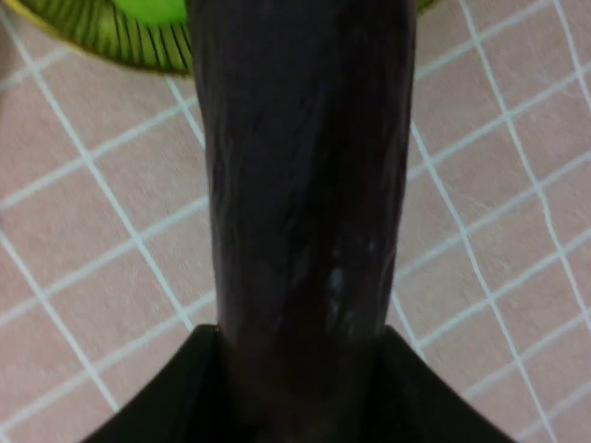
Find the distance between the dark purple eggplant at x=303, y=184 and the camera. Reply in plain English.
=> The dark purple eggplant at x=303, y=184 appears at a camera distance of 0.076 m.
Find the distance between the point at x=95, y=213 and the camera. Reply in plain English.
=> The point at x=95, y=213 appears at a camera distance of 0.241 m.
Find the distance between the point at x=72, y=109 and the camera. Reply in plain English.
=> The point at x=72, y=109 appears at a camera distance of 0.234 m.
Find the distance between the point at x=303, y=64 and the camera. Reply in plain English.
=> The point at x=303, y=64 appears at a camera distance of 0.071 m.
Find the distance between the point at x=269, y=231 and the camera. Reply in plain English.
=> The point at x=269, y=231 appears at a camera distance of 0.079 m.
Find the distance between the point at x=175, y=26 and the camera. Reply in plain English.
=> The point at x=175, y=26 appears at a camera distance of 0.216 m.
